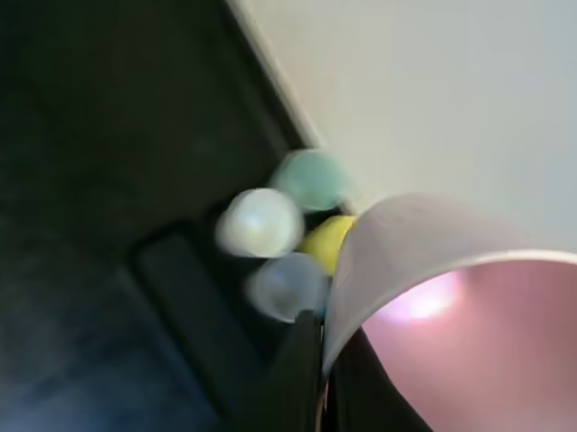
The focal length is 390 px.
From the camera, the spot at pixel (225, 349) is more distant than the spot at pixel (576, 181) by 14.1 cm.
The black tray at (189, 313) sits 42.8 cm from the camera.
Of the spot at pixel (108, 240) and the spot at pixel (243, 23), the shallower in depth is the spot at pixel (108, 240).
The photo places the spot at pixel (253, 299) at a depth of 46.4 cm.
The distance between the camera and the spot at pixel (416, 165) comes out to 40.5 cm.
The spot at pixel (416, 165) and the black tray at (189, 313) are 29.2 cm apart.
